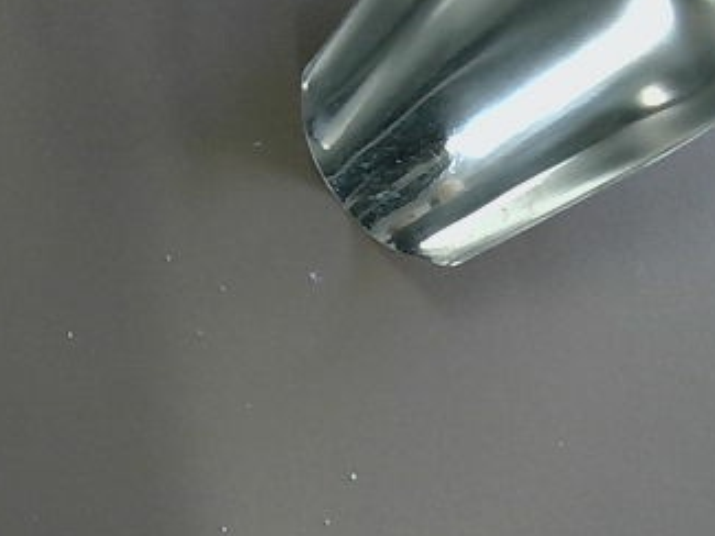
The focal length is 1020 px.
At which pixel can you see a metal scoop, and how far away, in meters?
(573,23), 0.282 meters

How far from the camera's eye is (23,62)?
1.015 feet

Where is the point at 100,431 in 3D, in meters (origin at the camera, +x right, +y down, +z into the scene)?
(-0.078, 0.050, 0.310)

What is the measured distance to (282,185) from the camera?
0.310m

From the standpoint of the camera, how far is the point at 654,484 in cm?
31.2

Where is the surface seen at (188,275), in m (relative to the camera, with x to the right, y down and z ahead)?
(-0.051, 0.002, 0.310)

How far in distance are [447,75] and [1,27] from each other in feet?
0.437

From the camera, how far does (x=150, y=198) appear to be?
310 millimetres

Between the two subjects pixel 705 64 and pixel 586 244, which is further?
pixel 586 244

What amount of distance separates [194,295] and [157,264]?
0.014 m

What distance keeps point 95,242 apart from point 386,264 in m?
0.087

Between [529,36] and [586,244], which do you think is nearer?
[529,36]

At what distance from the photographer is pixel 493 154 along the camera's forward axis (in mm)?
289

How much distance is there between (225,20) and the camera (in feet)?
1.018

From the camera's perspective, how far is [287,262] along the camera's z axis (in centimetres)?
31.0

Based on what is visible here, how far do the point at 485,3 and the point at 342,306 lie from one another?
0.097m

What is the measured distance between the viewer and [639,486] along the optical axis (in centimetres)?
31.2
